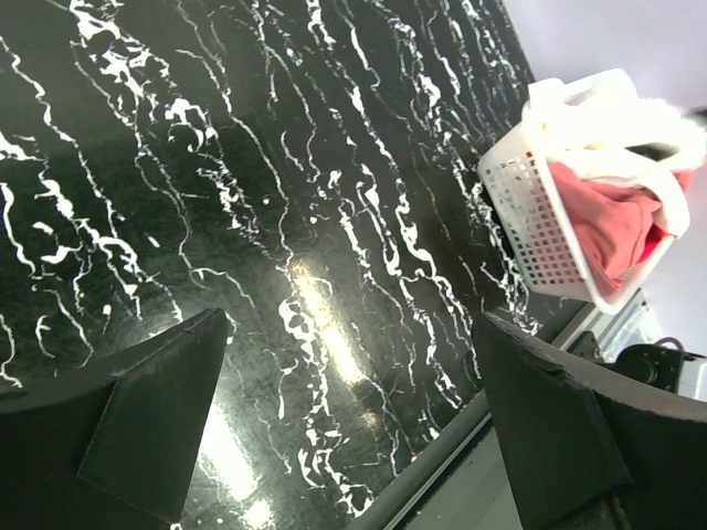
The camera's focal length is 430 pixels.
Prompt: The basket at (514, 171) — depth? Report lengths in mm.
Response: Approx. 504 mm

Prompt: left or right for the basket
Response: Right

